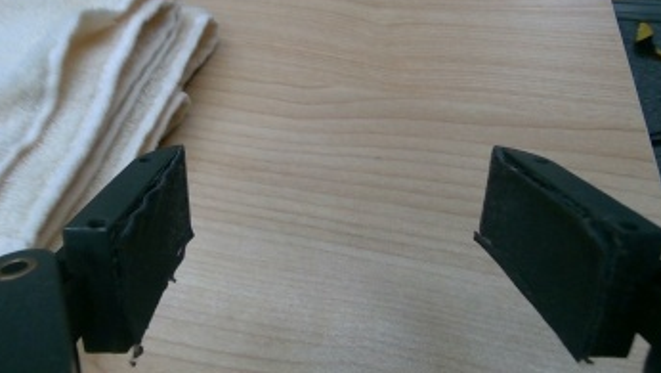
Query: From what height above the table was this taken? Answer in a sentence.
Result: The lens's height over the table is 13.9 centimetres.
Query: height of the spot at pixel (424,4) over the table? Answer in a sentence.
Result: Relative to the table, the height of the spot at pixel (424,4) is 0.0 centimetres.
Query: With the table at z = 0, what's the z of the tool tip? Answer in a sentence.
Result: The fingertips are 4.5 centimetres off the table.
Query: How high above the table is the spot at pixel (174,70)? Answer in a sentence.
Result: Relative to the table, the height of the spot at pixel (174,70) is 2.2 centimetres.
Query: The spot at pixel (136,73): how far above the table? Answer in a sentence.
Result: Measured up from the table, the spot at pixel (136,73) is at 3.1 centimetres.
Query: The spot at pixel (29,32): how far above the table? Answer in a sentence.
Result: Relative to the table, the height of the spot at pixel (29,32) is 4.2 centimetres.
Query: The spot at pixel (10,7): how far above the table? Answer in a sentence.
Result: Measured up from the table, the spot at pixel (10,7) is at 4.5 centimetres.
